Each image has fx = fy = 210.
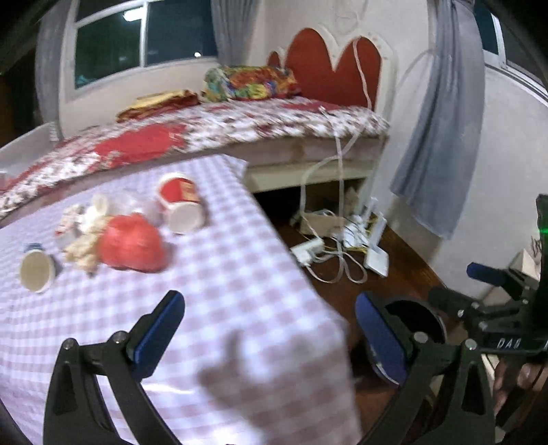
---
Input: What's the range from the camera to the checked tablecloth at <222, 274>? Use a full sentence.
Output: As far as I can tell, the checked tablecloth at <222, 274> is 23.2 cm from the camera.
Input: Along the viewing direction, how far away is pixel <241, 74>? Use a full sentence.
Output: The z-distance from the camera to pixel <241, 74> is 110.1 cm.
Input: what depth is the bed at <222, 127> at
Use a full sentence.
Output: The bed at <222, 127> lies at roughly 53.2 cm from the camera.
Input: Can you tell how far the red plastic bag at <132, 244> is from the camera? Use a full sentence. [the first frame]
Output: Seen from the camera, the red plastic bag at <132, 244> lies at a depth of 20.7 cm.
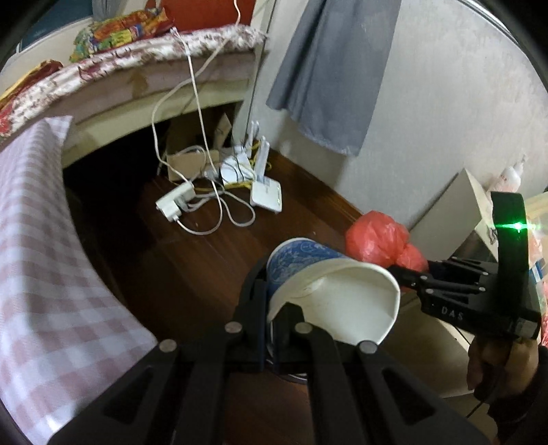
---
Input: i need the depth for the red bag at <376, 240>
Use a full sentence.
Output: The red bag at <376, 240> has a depth from the camera of 18.6 cm.
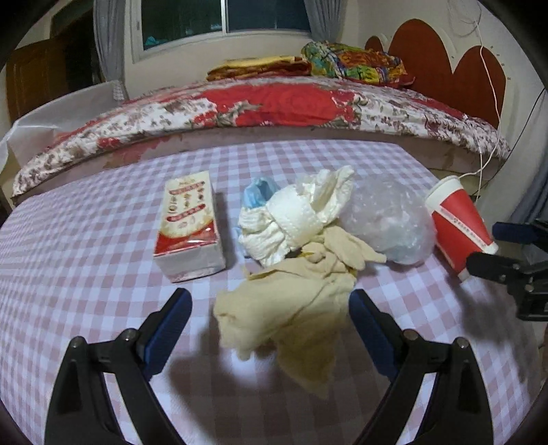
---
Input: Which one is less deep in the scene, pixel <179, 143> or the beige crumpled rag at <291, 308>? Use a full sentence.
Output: Comparing pixel <179, 143> and the beige crumpled rag at <291, 308>, the smaller distance from the camera belongs to the beige crumpled rag at <291, 308>.
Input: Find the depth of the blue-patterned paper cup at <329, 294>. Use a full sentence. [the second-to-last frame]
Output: The camera depth at the blue-patterned paper cup at <329, 294> is 14.4 cm.
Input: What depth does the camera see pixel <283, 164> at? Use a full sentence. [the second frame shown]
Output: The estimated depth of pixel <283, 164> from the camera is 82.5 cm.
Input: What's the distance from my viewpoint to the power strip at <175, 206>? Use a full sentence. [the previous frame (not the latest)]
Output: The distance between the camera and the power strip at <175, 206> comes out to 59.3 cm.
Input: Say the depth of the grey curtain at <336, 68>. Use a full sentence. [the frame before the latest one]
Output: The z-distance from the camera to the grey curtain at <336, 68> is 32.9 cm.
